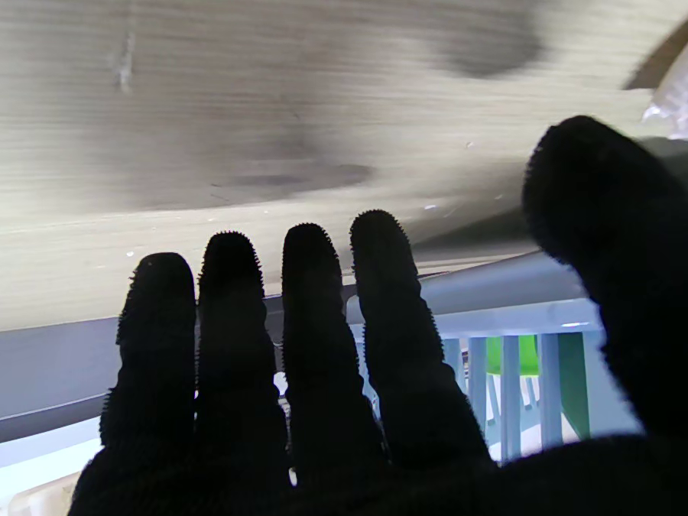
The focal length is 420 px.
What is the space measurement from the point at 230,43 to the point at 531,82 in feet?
0.25

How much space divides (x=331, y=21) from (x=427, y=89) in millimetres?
38

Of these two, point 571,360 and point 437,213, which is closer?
point 571,360

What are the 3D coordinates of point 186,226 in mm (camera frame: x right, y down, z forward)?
(-68, -14, 174)

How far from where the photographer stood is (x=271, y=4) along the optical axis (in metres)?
0.07

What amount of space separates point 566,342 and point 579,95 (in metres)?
0.12

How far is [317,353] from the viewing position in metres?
0.10

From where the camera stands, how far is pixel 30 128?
83 mm

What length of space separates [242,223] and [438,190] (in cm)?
9.0

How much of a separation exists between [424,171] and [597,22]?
0.255 ft

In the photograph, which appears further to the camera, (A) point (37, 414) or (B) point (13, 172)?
(A) point (37, 414)

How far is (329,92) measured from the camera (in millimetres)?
95

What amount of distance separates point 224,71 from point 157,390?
0.07 metres

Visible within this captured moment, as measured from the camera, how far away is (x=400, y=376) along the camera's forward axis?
0.10m

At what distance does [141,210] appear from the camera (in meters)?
0.14

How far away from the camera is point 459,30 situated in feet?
0.27

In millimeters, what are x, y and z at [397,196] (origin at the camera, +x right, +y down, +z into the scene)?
(23, -28, 189)

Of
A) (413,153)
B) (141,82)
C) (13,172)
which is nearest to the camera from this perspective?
(141,82)

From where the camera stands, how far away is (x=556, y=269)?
0.20 meters

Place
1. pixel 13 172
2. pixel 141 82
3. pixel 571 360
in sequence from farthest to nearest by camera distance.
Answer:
1. pixel 571 360
2. pixel 13 172
3. pixel 141 82

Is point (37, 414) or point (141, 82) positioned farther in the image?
point (37, 414)

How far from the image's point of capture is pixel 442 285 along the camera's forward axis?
0.26 meters

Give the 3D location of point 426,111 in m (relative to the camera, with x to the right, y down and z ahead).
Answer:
(0.022, -0.039, 0.114)
